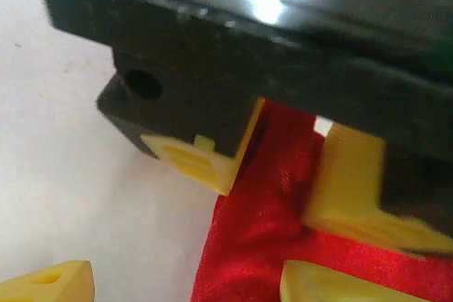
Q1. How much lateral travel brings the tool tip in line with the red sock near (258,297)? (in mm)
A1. right: 20 mm

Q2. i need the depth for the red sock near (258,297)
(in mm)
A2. 100 mm

